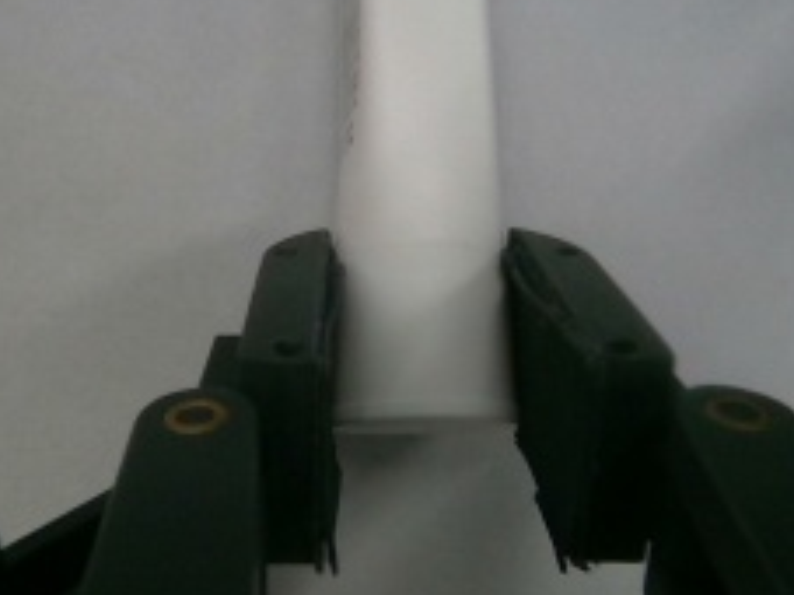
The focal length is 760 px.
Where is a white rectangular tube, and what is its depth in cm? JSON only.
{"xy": [417, 225], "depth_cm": 8.4}
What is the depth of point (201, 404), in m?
0.07
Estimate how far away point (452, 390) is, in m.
0.08
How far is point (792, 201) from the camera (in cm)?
13.0
